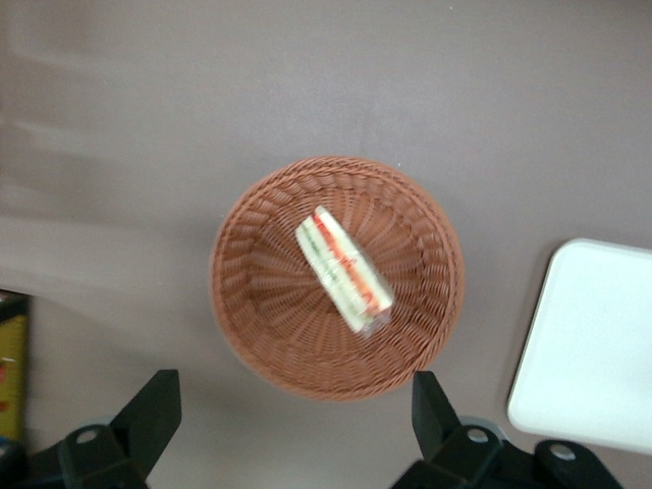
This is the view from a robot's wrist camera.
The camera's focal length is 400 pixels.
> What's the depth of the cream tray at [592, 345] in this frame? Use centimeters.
approximately 52 centimeters
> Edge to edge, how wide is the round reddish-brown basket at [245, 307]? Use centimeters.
approximately 29 centimeters
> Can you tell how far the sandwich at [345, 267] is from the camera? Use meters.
approximately 0.41 meters
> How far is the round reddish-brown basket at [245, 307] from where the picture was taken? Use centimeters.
approximately 50 centimeters
